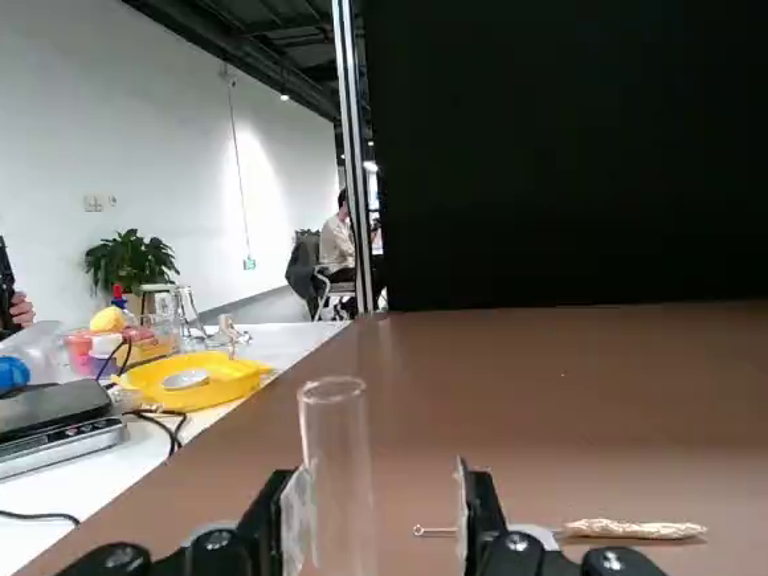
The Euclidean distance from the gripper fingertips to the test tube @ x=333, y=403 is 3.2 cm.
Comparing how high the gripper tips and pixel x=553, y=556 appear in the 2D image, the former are higher.
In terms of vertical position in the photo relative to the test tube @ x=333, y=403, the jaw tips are further down.
